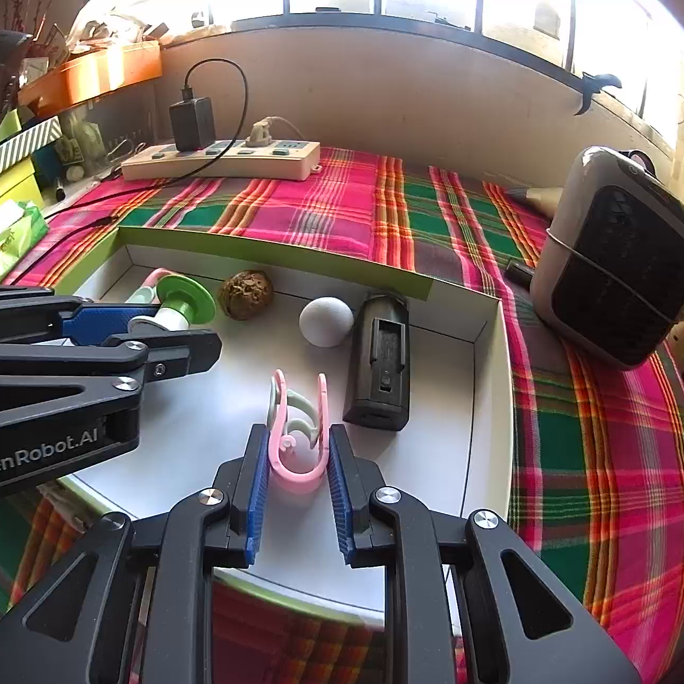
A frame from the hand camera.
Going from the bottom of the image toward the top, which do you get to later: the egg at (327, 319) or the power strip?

The power strip.

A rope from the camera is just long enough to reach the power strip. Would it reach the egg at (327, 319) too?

Yes.

